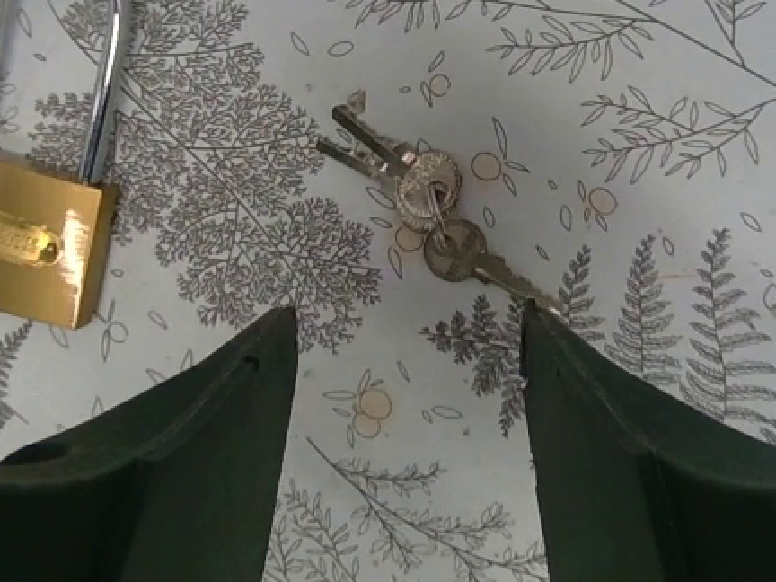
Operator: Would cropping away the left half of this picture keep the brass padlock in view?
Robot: No
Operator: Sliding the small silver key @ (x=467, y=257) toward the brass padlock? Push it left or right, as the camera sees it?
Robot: Left
